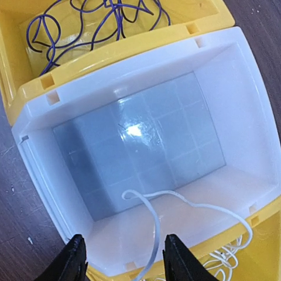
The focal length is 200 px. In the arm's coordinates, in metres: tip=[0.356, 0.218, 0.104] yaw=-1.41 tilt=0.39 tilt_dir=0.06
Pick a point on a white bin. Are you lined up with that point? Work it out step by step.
White bin: at (236, 94)
Spot straight below the gripper: (120, 194)
Gap right in the picture ≈ 0.082 m
Gap up in the picture ≈ 0.084 m
Picture right, in the arm's axes = (cos(yaw), sin(yaw)) = (cos(-1.41), sin(-1.41)) = (0.160, -0.987)
Picture up, in the arm's axes = (-sin(yaw), cos(yaw)) = (0.987, 0.160)
Move = gap right · picture right + gap up · picture up = 0.082 · (0.160, -0.987) + 0.084 · (0.987, 0.160) = (0.096, -0.067) m
Target = tip + move = (0.356, 0.218) + (0.096, -0.067) = (0.452, 0.151) m
Length of the move = √(0.096² + (-0.067)²) = 0.117 m
Lined up (within 0.02 m)? 0.117 ≥ 0.02, so no
